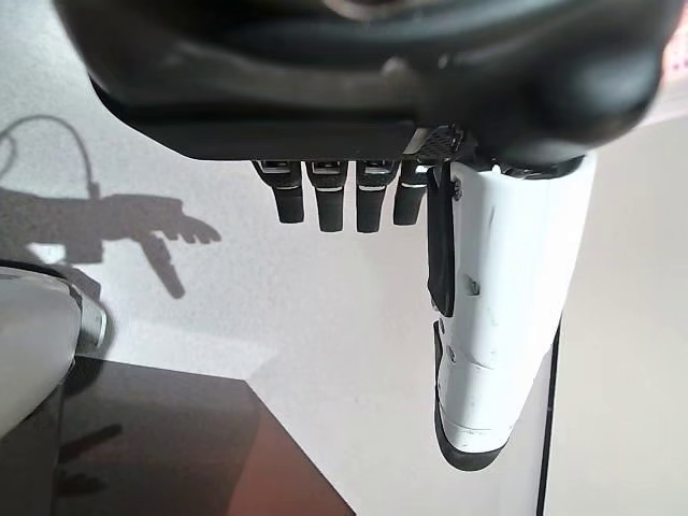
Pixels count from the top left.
Depth comparison between pixel [204, 455] and pixel [81, 87]: which is farther?
pixel [81, 87]

Is pixel [619, 267] more distant from the camera than 300 cm? (Y/N)
N

Which is at less depth: pixel [270, 231] or pixel [545, 458]?
pixel [270, 231]

Is pixel [58, 439] or is pixel [104, 198] the farther one from the camera?
pixel [104, 198]

How far is pixel [104, 198] away from pixel [545, 458]? In centimetres, please. Roughly is fine.
167 cm

